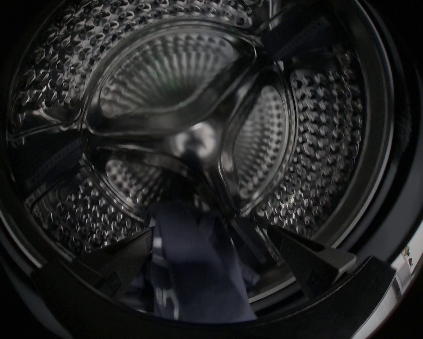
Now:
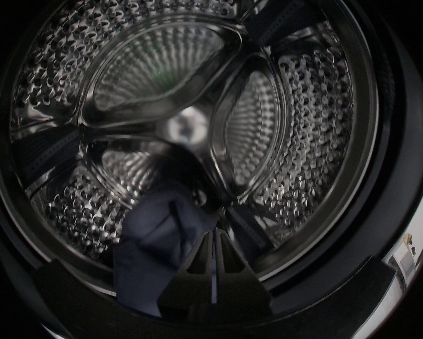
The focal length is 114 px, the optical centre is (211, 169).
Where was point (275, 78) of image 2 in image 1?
[286, 93]
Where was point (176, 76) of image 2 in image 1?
[186, 85]
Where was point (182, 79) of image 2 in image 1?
[193, 90]
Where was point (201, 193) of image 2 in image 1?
[203, 204]
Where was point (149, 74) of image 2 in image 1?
[157, 81]
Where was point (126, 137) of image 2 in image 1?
[132, 147]
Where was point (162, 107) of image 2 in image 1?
[171, 121]
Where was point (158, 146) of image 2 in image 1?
[164, 159]
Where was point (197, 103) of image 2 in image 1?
[209, 118]
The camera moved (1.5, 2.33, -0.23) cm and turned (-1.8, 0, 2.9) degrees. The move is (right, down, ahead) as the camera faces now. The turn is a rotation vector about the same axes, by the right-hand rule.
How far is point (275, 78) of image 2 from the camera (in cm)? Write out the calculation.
In image 1: (286, 93)
Lens distortion: too large to triangulate
Depth by eye ≈ 20.8 cm
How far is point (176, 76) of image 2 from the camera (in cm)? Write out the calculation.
In image 1: (186, 85)
Lens distortion: too large to triangulate
Depth by eye ≈ 16.3 cm
